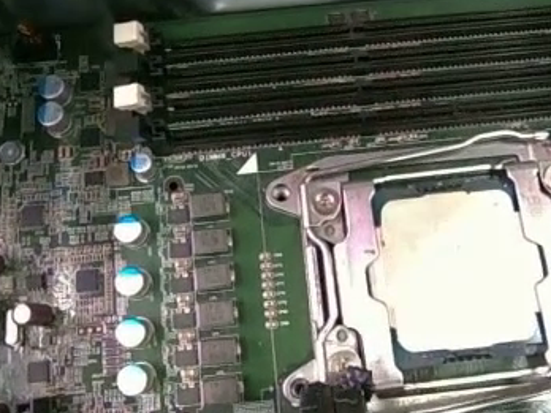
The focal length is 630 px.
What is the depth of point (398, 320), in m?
0.17
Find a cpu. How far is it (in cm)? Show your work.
Location: (456, 261)
Edge pixels: (370, 278), (540, 262)
Size in pixels = √((540 - 370)² + (278 - 262)²) = 171 px
True size ≈ 4.9 cm
Depth = focal length × true size / size in pixels = 630 × 4.9 / 171 = 18.1 cm
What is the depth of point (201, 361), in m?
0.17
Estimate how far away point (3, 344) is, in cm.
18.0
